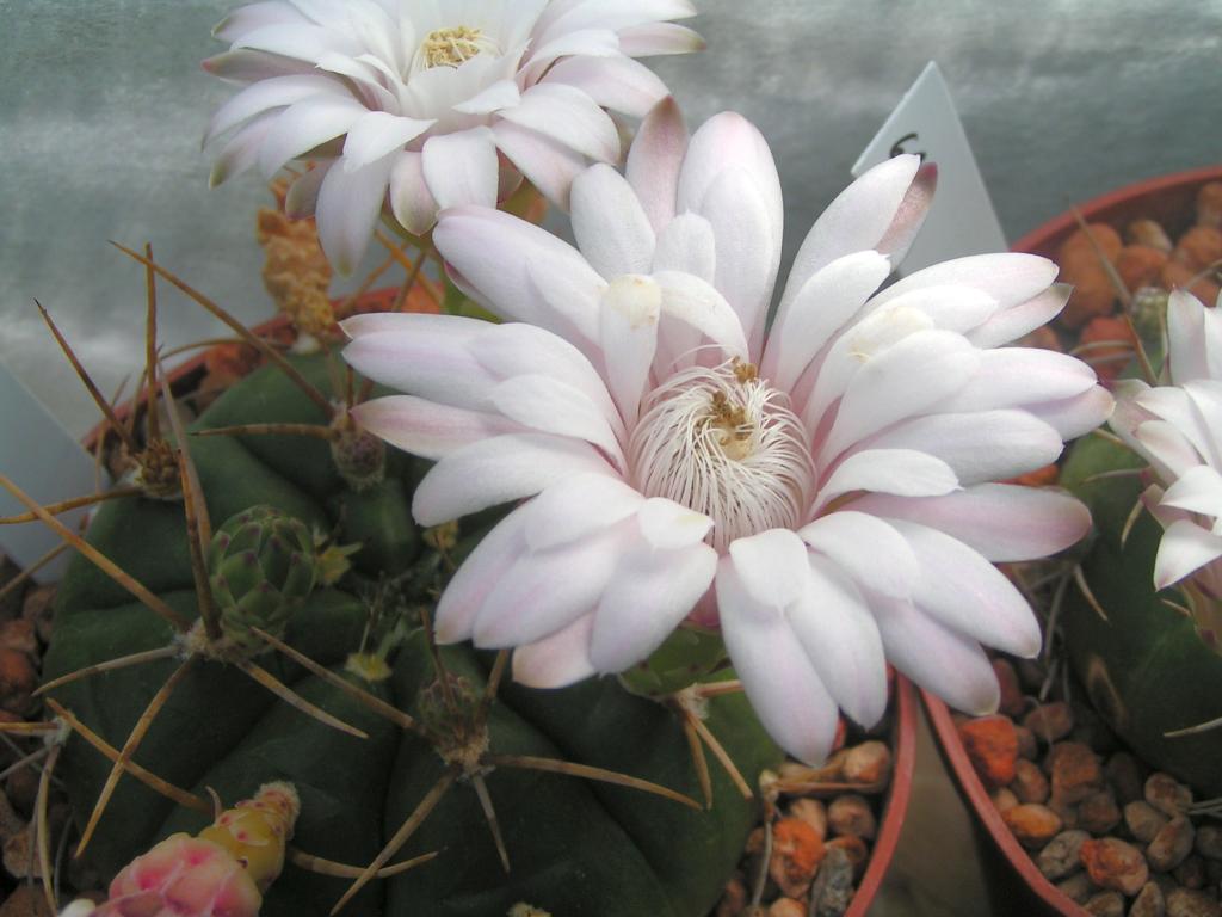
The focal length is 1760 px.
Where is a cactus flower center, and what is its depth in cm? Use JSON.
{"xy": [723, 450], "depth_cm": 14.3}
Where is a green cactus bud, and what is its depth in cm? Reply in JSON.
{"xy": [260, 572], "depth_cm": 14.3}
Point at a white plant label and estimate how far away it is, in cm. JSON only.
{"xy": [955, 173], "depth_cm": 19.9}
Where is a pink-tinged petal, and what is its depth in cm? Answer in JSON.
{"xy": [994, 518], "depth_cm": 13.0}
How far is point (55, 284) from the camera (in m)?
0.24
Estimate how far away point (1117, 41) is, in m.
0.25
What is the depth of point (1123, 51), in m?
0.25
